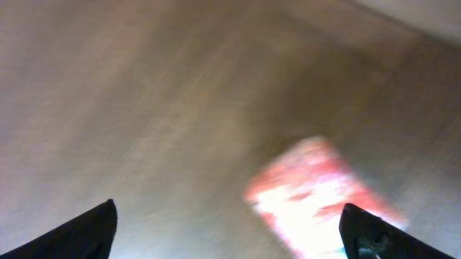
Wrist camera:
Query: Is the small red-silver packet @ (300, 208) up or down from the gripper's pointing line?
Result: It's down in the gripper's frame.
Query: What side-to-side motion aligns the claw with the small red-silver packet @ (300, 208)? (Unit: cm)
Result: Roughly 5.0 centimetres right.
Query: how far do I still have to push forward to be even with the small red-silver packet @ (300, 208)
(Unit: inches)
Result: Estimated 2.1 inches.
